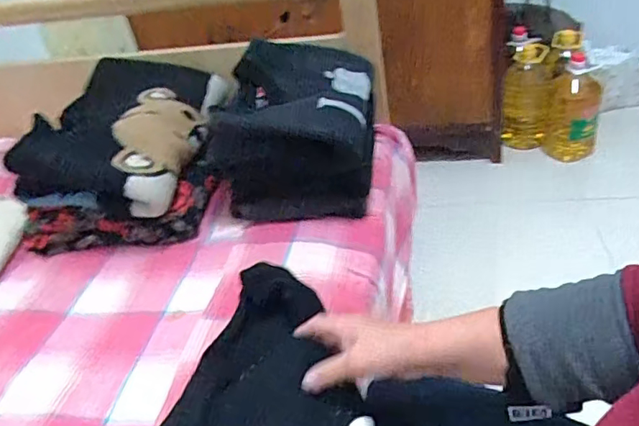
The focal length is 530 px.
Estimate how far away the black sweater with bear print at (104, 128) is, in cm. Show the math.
Endpoints: (15, 194), (229, 83)
Physical size ≈ 37.4 cm
Apparent size = √((229 - 15)² + (194 - 83)²) = 241 px
Depth = focal length × physical size / apparent size = 530 × 37.4 / 241 = 82.2 cm
